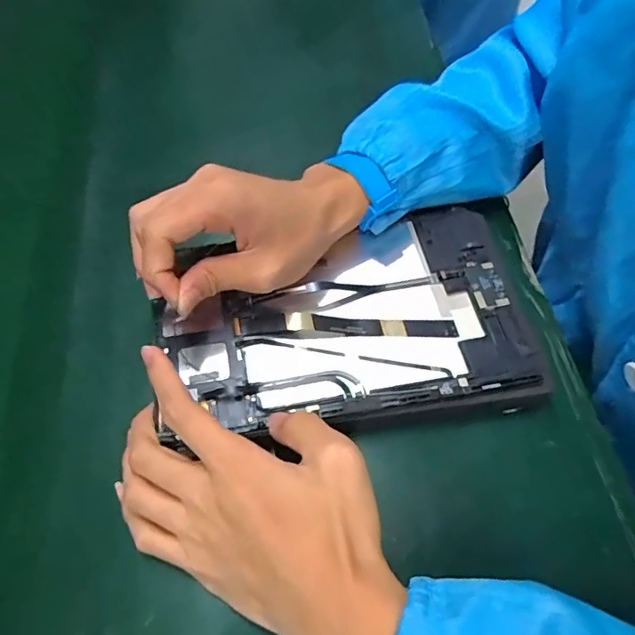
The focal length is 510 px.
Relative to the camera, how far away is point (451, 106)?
1.266 feet

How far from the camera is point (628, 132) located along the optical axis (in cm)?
27.0

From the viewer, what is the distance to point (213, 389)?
0.320 metres

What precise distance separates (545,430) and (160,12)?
0.952 m

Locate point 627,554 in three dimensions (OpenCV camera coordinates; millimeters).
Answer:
(180, 139, 300)

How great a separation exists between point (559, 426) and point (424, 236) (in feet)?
0.532

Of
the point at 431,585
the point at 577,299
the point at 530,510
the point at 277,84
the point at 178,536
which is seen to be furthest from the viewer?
the point at 277,84

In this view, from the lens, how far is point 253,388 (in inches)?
12.66

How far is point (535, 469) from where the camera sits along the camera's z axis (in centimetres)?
33.6

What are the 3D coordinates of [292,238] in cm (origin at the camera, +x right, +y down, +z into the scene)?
(-1.7, -5.0, 32.9)

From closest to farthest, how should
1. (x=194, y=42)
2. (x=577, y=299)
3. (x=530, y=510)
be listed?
(x=530, y=510), (x=577, y=299), (x=194, y=42)

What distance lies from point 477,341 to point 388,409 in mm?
77

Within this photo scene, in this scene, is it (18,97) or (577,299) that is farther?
(18,97)

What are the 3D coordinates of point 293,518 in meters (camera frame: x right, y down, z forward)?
(-0.012, 0.099, 0.247)

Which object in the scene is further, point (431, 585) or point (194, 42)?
point (194, 42)

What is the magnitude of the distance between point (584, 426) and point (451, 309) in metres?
0.115

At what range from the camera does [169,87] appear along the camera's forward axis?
104.4 centimetres

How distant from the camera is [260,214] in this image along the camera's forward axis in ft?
1.026

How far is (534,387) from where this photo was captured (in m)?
0.324

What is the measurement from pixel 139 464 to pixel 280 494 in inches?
3.44

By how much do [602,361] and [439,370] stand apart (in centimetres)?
10.0

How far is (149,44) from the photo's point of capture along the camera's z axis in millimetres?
970

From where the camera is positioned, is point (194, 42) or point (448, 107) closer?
point (448, 107)
